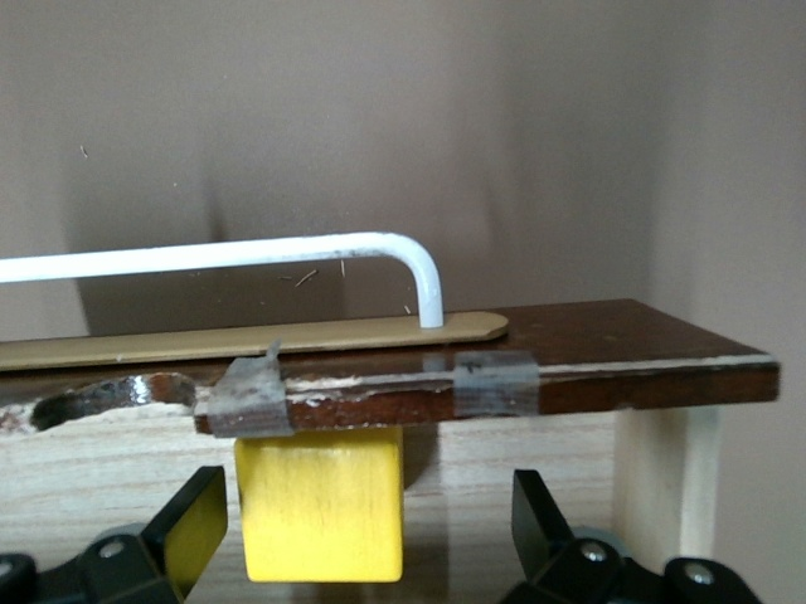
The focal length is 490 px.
Q1. distance gripper fingertips→the yellow block located at [323, 503]?
A1. Around 2.2 cm

